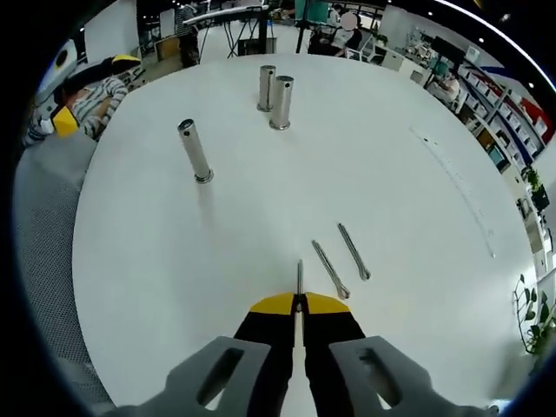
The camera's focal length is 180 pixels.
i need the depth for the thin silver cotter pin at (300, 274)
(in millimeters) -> roughly 131 millimeters
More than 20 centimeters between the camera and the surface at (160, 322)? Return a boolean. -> false
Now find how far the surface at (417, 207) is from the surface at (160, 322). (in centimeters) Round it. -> roughly 28 centimeters
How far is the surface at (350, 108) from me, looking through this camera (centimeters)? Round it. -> roughly 26 centimeters
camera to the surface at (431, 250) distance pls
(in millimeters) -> roughly 154 millimeters
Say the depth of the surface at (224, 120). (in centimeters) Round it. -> roughly 21 centimeters
